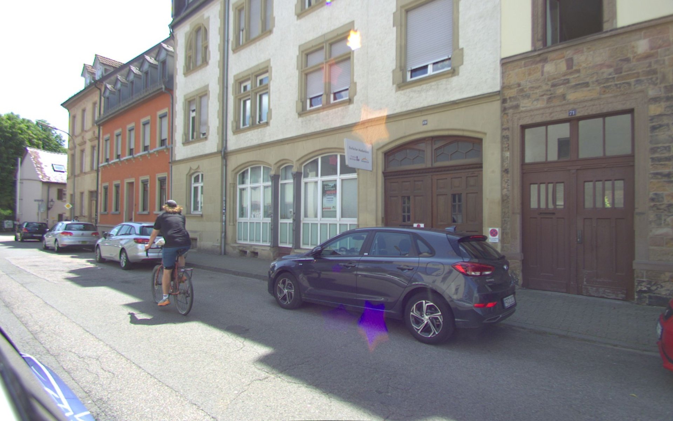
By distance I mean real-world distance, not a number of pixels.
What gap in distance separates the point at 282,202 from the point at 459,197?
6.60 meters

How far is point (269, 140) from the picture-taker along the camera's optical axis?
501 inches

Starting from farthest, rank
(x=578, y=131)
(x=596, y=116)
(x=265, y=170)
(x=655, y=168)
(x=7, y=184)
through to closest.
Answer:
(x=7, y=184) > (x=265, y=170) > (x=578, y=131) > (x=596, y=116) > (x=655, y=168)

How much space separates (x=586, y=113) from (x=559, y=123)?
54 centimetres

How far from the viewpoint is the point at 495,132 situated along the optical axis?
759 centimetres

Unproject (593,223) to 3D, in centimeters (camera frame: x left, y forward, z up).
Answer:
(-501, 669, -26)

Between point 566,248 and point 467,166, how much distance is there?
2587mm

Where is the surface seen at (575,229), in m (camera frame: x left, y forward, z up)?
(-4.79, 6.85, -0.39)

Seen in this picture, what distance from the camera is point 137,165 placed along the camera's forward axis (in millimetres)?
20713

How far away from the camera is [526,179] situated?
24.2 feet

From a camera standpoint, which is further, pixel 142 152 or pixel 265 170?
pixel 142 152

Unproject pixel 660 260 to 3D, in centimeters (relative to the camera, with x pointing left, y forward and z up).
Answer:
(-556, 590, -84)

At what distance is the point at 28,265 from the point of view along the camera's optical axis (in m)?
12.1

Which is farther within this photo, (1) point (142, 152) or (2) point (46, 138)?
(2) point (46, 138)

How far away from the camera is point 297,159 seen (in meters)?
11.7

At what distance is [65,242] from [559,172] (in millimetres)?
19484

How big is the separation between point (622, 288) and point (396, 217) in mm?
4850

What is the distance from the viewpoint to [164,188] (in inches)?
734

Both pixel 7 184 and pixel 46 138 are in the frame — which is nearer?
pixel 7 184

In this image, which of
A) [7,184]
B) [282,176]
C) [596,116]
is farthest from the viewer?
[7,184]

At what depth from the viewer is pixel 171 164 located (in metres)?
17.1

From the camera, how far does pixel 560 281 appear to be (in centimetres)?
702

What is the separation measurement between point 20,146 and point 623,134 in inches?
2265
